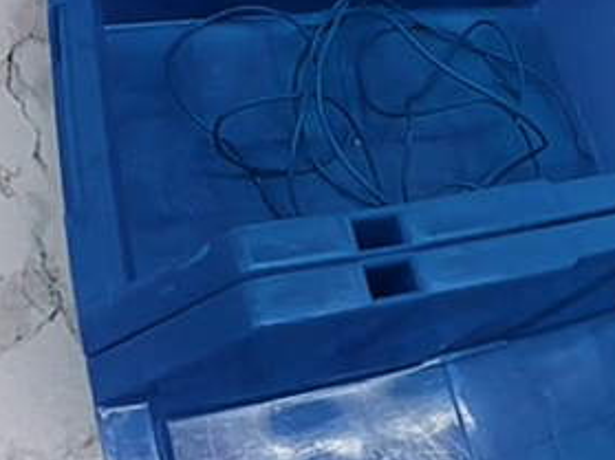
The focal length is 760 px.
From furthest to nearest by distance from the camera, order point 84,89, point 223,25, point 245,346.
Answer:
1. point 223,25
2. point 84,89
3. point 245,346

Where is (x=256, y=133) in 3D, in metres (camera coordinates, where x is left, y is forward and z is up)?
(0.019, 0.289, 0.037)

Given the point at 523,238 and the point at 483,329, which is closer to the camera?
the point at 523,238

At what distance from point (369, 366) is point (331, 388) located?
21 mm

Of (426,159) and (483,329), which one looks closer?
(483,329)

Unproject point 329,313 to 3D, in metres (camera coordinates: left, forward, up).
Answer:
(-0.004, 0.154, -0.017)

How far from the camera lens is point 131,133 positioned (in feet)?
0.907

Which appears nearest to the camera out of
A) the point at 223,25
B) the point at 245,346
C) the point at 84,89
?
the point at 245,346

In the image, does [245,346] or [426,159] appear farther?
[426,159]

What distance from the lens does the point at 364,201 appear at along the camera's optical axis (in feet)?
0.947

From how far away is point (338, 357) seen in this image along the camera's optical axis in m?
0.212

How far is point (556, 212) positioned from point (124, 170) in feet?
0.523

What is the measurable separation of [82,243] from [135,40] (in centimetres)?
11.5

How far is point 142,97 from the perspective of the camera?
0.926 feet

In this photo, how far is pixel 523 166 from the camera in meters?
0.311

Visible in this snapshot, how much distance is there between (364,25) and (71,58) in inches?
5.57

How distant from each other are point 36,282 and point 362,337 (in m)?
0.125

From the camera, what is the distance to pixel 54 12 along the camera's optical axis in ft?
0.757

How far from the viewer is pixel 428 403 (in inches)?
10.39

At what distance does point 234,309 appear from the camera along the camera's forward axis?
154 mm

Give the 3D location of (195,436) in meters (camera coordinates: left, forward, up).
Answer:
(0.038, 0.242, -0.068)

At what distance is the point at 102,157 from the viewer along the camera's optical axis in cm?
21.6

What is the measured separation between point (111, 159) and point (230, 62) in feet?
0.313
